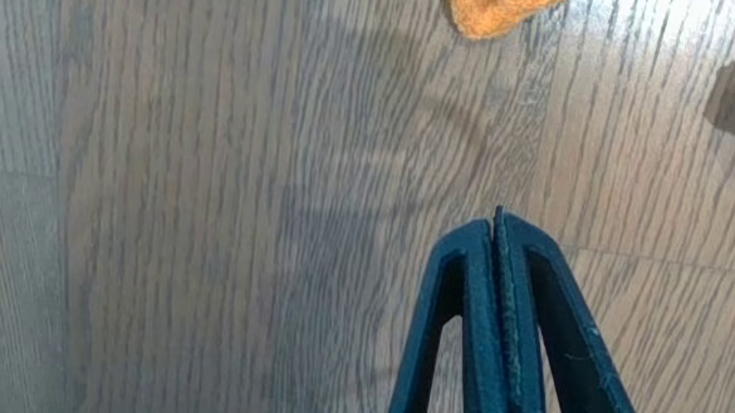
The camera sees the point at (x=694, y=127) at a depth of forty-one centimetres.
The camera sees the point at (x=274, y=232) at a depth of forty-five centimetres.
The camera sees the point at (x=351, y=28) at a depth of forty-one centimetres.
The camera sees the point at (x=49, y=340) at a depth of forty-eight centimetres.
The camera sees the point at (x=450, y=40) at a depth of forty-one centimetres.
